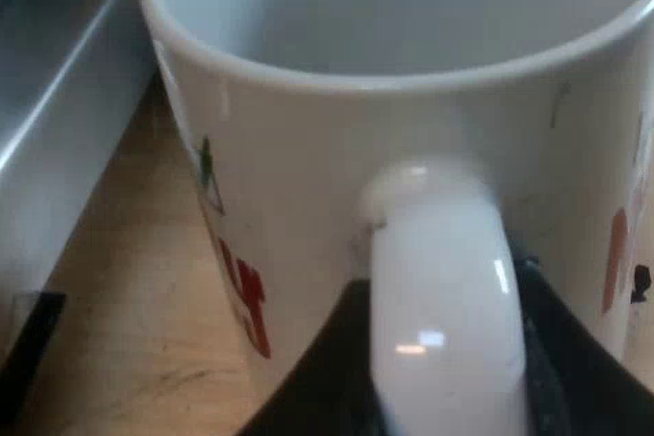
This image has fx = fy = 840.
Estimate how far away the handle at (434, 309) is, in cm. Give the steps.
Real size: about 1.6 cm
Edge pixels: (371, 313), (519, 306)
Size in the image = sqrt((519 - 371)^2 + (313 - 306)^2) = 148 px
Distance from the camera = focal length * real size / size in the image = 840 * 1.6 / 148 = 9.1 cm
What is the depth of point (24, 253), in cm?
17.2
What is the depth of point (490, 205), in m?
0.105
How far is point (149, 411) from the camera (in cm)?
18.0
